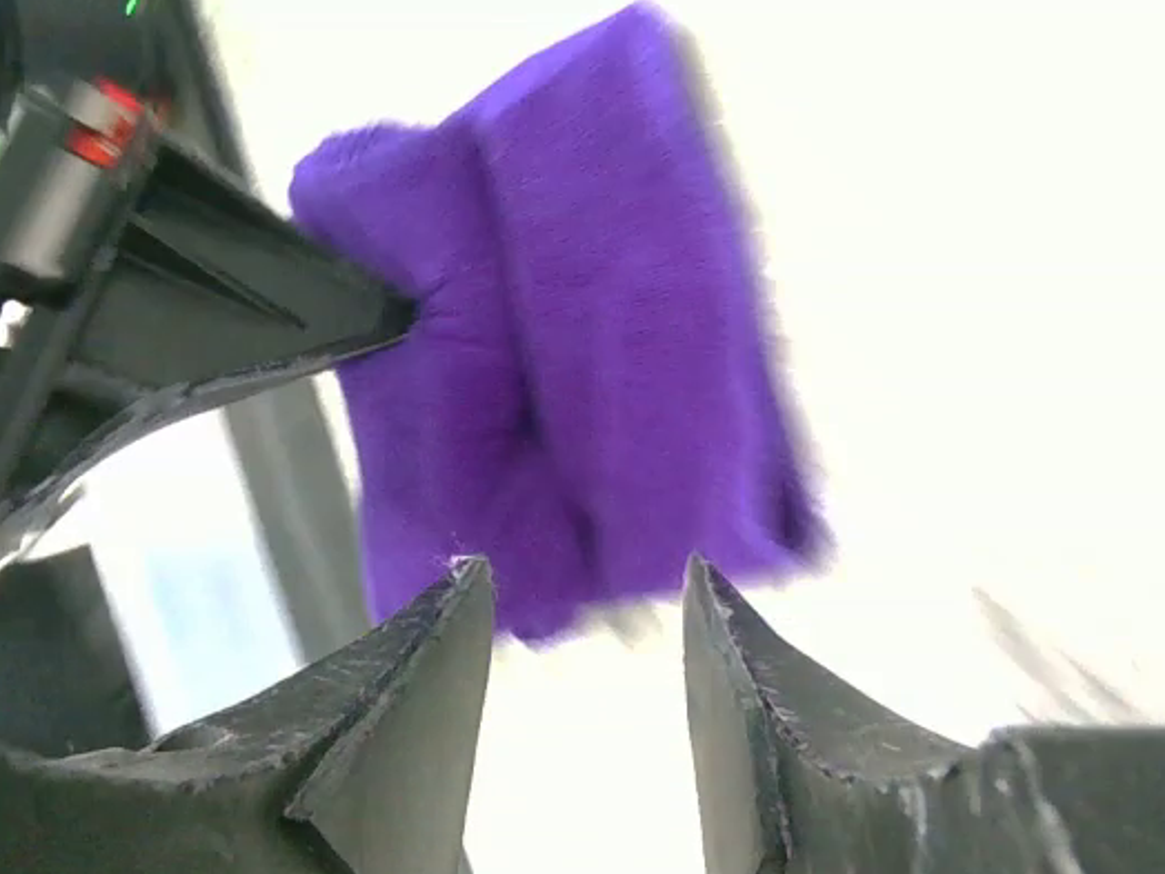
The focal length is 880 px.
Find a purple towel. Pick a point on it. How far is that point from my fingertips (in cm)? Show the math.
Where the fingertips would meet: at (584, 580), depth ~ 14.9 cm
Purple towel: at (576, 425), depth ~ 24.6 cm
Forward = object depth - fingertip depth = 24.6 - 14.9 = 9.7 cm
Right of the fingertips ~ -0.6 cm
Down from the fingertips ~ -3.1 cm
Distance = sqrt(forward**2 + right**2 + down**2) = sqrt(9.7**2 + (-0.6)**2 + (-3.1)**2) = 10.2 cm
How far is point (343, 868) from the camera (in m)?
0.07
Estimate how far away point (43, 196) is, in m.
0.18
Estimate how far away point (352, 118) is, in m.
0.32
